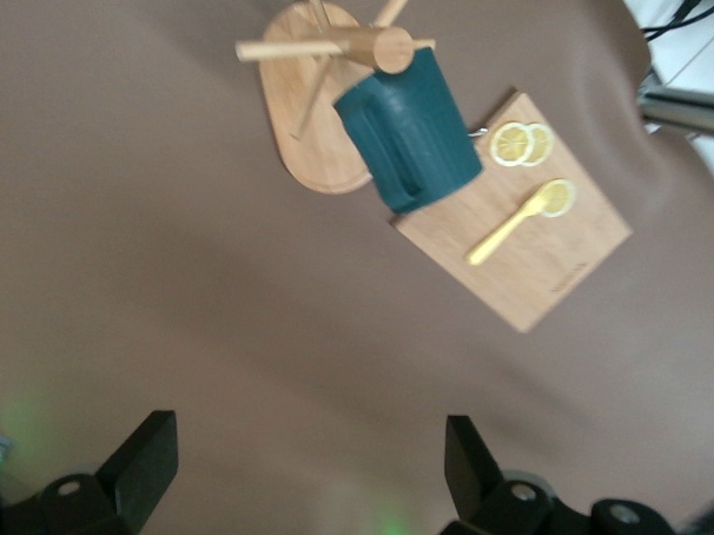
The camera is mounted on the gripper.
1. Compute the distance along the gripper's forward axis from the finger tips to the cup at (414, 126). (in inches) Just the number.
5.8
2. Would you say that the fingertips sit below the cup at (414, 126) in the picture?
yes
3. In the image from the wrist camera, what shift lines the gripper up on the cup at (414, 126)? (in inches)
2.3 right, 5.6 up
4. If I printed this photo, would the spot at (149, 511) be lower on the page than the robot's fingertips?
yes
